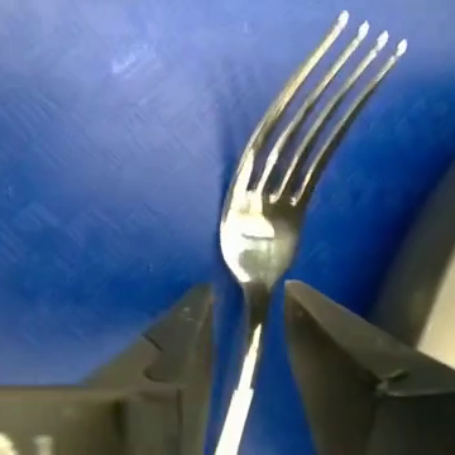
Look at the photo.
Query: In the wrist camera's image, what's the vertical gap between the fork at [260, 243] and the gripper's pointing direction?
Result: Up: 1.5 cm
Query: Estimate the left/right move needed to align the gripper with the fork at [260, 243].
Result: Right: 0.4 cm
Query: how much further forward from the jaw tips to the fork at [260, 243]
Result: 0.5 cm
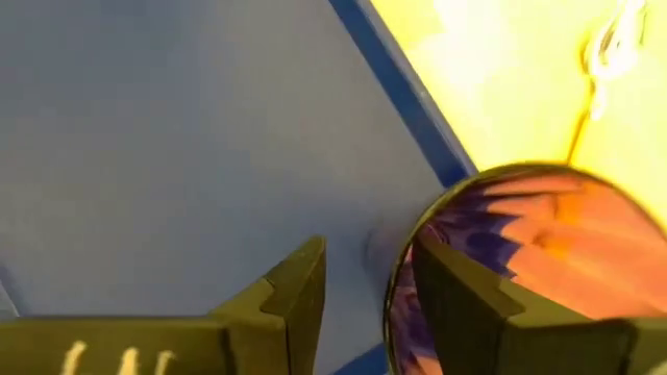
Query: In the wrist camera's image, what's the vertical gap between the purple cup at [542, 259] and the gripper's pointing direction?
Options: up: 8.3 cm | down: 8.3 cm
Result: down: 8.3 cm
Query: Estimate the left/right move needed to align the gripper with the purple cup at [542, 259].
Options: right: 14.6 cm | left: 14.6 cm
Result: right: 14.6 cm
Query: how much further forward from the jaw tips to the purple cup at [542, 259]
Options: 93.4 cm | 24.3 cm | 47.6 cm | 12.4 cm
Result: 12.4 cm
